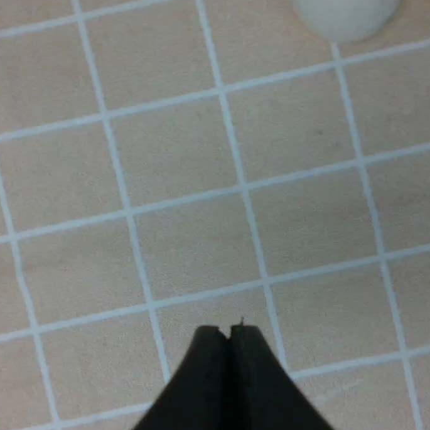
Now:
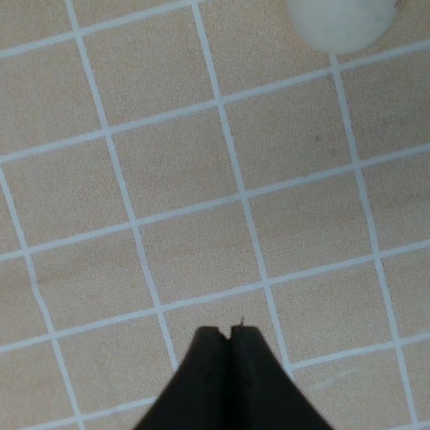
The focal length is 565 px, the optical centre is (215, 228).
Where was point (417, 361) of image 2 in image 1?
[423, 374]
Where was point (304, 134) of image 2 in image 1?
[308, 126]
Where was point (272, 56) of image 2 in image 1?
[278, 46]
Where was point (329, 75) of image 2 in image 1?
[332, 68]
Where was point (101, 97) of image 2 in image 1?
[102, 80]
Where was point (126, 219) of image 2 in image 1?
[120, 207]
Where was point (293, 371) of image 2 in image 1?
[294, 379]
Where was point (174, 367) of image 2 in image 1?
[164, 370]
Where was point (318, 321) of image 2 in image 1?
[318, 326]
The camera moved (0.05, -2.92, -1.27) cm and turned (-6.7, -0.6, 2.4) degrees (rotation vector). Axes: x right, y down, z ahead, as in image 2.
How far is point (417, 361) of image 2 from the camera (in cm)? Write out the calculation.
Same point in image 1: (423, 374)
Lens distortion: small
Corrected for the turn = (423, 374) rotated by (6.7, 0.6, -2.4) degrees = (430, 297)
Parallax in y = 297 - 361 = -64 px
Pixels from centre = 297 - 228 = 69 px
Depth = (focal length * move down - pixels from centre * move ahead) / parallax = (565 * (-2.92) - 69 * (-1.27)) / (-64) = (-1649.8 - (-87.63)) / (-64) = -1562.17 / (-64) = 24.4 cm
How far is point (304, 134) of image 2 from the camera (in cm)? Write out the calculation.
Same point in image 1: (308, 126)
Lens distortion: small
Corrected for the turn = (308, 126) rotated by (6.7, 0.6, -2.4) degrees = (311, 52)
Parallax in y = 52 - 134 = -82 px
Pixels from centre = 52 - 228 = -176 px
Depth = (focal length * move down - pixels from centre * move ahead) / parallax = (565 * (-2.92) - (-176) * (-1.27)) / (-82) = (-1649.8 - 223.52) / (-82) = -1873.32 / (-82) = 22.8 cm
